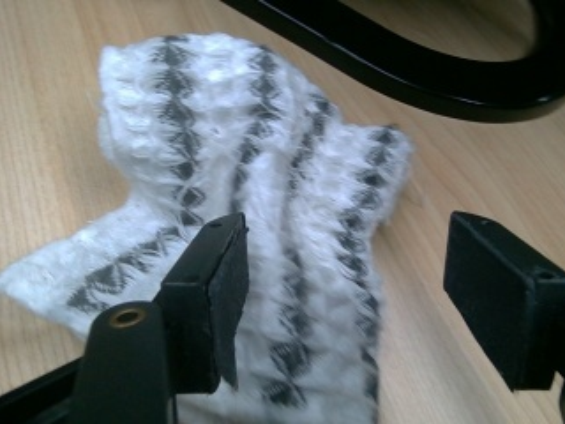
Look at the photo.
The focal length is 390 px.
**Question:** Distance from the surface at (90, 378) to the surface at (196, 264) (cm)?
**Answer:** 2.6

**Question:** Which sits further from the lens, the surface at (214, 287) or the surface at (39, 89)?
**Answer:** surface at (39, 89)

**Question:** Tell me the distance from the viewpoint to the surface at (90, 378). (Unit: cm)
**Answer:** 5.5

**Question:** What's the depth of the surface at (15, 214) in this frame (cm)?
**Answer:** 15.3

**Question:** Work out how far the surface at (318, 253) is from the camera's viewpoint. (Unit: cm)
**Answer:** 14.3

**Question:** Pick the farther one: the surface at (196, 264) or the surface at (112, 234).
**Answer:** surface at (112, 234)

**Question:** Measure the straight-line distance from the surface at (318, 253) to the surface at (15, 214). (Unit: cm)
**Answer:** 11.6

